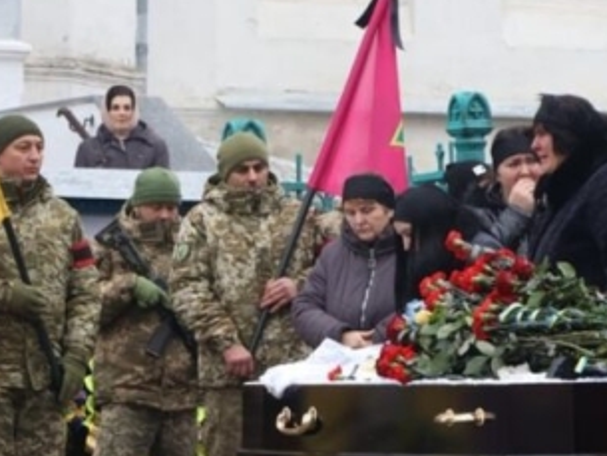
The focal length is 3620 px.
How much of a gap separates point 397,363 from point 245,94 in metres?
14.7

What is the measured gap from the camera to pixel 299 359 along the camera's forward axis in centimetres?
1532

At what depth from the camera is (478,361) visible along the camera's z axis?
12439 millimetres

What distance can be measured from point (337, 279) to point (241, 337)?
2.91 feet

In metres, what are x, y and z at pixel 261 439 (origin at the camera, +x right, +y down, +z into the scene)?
(-0.15, 0.78, 13.33)

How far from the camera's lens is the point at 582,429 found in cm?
1218

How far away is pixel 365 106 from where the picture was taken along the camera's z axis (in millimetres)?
15680

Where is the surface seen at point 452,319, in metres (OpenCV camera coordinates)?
(0.52, 0.32, 12.63)

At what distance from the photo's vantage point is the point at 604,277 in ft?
42.6

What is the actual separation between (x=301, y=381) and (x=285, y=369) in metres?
0.14

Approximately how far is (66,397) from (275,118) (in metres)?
12.7

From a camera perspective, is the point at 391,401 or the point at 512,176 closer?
the point at 391,401

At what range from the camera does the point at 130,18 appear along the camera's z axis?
25.9m

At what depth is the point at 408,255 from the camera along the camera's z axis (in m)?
14.3

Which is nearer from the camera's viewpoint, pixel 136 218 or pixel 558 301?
pixel 558 301

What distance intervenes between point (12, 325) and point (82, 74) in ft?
34.7

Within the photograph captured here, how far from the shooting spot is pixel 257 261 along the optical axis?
15408 mm

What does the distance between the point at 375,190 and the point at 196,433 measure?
1673mm

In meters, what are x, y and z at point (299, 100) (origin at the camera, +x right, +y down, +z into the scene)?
(-0.03, -0.96, 27.35)

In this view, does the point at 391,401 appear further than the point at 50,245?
No

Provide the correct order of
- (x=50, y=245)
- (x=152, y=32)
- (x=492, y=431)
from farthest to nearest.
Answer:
(x=152, y=32) → (x=50, y=245) → (x=492, y=431)

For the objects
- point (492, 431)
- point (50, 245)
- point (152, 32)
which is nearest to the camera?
point (492, 431)

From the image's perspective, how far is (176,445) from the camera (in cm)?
1552
